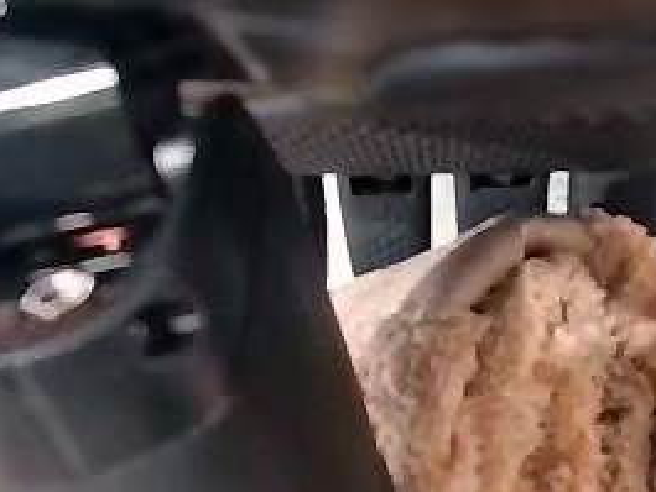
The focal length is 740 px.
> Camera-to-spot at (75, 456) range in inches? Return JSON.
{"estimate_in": 2.4}
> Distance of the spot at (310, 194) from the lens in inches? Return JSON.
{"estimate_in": 3.9}
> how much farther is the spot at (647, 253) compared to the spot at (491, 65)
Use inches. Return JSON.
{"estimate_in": 1.3}
